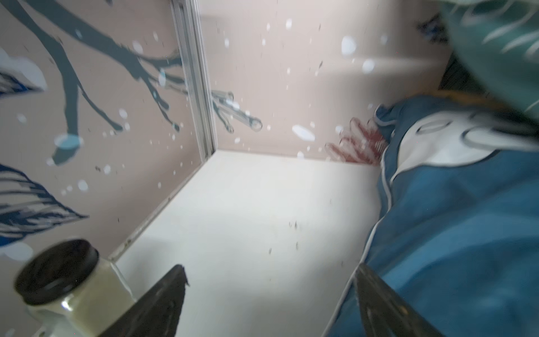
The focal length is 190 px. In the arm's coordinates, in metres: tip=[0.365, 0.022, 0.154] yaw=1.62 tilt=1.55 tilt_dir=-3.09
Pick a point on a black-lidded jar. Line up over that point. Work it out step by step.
Black-lidded jar: at (58, 271)
Where the gripper would land: below the picture
Gap right in the picture ≈ -0.156 m
Gap up in the picture ≈ 0.029 m
Picture right, in the arm's axes = (cos(yaw), sin(yaw)) = (cos(1.62), sin(1.62)) = (-0.049, 0.999)
Picture up, in the arm's axes = (-sin(yaw), cos(yaw)) = (-0.999, -0.049)
Move = gap right * picture right + gap up * picture up = -0.156 * (-0.049, 0.999) + 0.029 * (-0.999, -0.049) = (-0.021, -0.157) m
Target = tip + move = (0.365, 0.022) + (-0.021, -0.157) = (0.344, -0.135) m
Distance to move = sqrt((-0.021)^2 + (-0.157)^2) = 0.158 m
Lined up before moving (within 0.02 m)? 0.158 >= 0.02, so no
